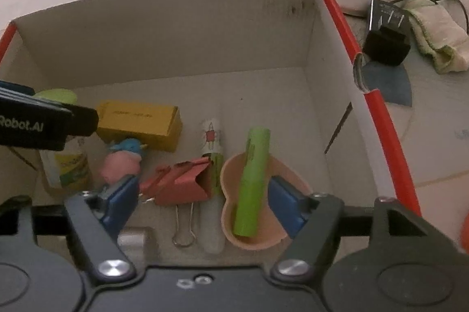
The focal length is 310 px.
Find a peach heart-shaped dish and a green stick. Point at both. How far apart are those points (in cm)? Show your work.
Peach heart-shaped dish: at (272, 235), depth: about 19.3 cm
Green stick: at (252, 183), depth: about 20.5 cm
Gap across the image: about 3.8 cm
Depth gap = 20.5 - 19.3 = 1.2 cm
Total distance = sqrt(gap across the image^2 + depth gap^2) = sqrt(3.8^2 + 1.2^2) = 4.0 cm
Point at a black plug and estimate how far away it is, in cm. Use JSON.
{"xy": [384, 36], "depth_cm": 26.2}
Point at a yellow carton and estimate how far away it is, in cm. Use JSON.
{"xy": [140, 124], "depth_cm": 23.7}
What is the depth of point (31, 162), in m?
0.248
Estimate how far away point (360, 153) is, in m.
0.163
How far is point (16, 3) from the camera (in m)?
0.445
